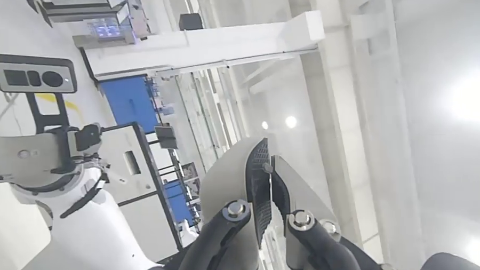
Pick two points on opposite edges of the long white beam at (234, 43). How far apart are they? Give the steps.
Physical span ≈ 305.8 cm
Edge pixels: (90, 65), (324, 30)
Span in the image = √((324 − 90)² + (65 − 30)²) = 237 px
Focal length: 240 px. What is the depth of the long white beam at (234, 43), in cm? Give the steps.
Distance from the camera = focal length × physical span / span in the image = 240 × 305.8 / 237 = 309.7 cm
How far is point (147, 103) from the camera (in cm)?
379.1
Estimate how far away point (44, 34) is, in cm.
238.9
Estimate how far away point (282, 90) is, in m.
3.883
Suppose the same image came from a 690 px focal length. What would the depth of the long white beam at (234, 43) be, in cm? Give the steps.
Distance from the camera = focal length × physical span / span in the image = 690 × 305.8 / 237 = 890.3 cm
